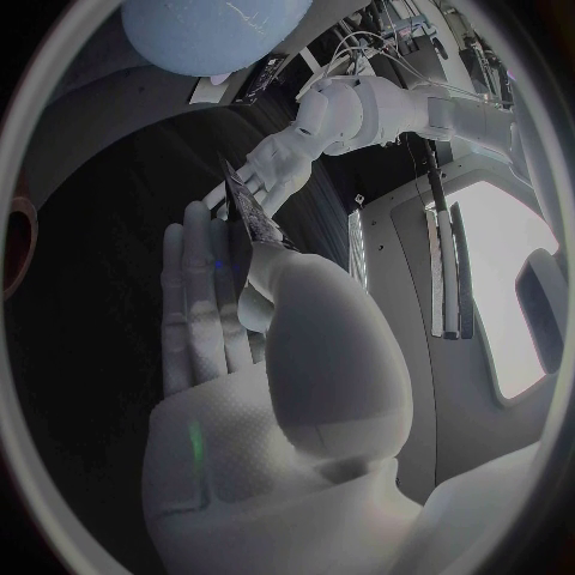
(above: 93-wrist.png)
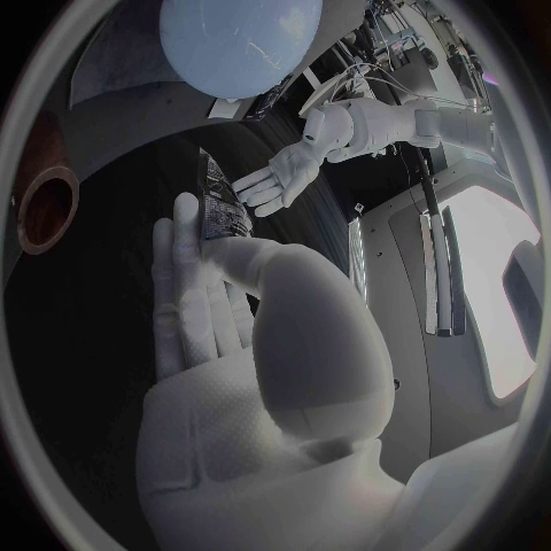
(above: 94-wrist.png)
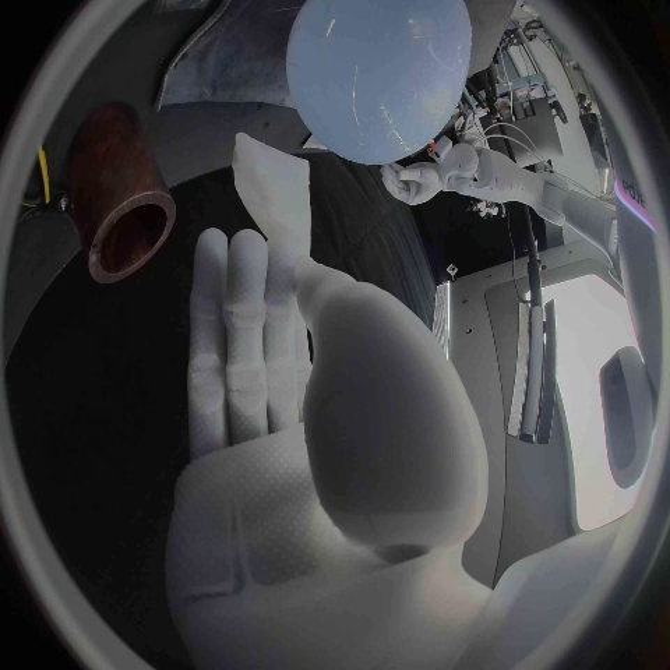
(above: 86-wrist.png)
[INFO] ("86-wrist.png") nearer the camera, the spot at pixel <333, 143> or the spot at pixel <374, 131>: spot at pixel <374, 131>
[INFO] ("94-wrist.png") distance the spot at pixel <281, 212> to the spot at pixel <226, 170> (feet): 1.5
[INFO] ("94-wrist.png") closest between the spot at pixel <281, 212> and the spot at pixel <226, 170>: spot at pixel <226, 170>
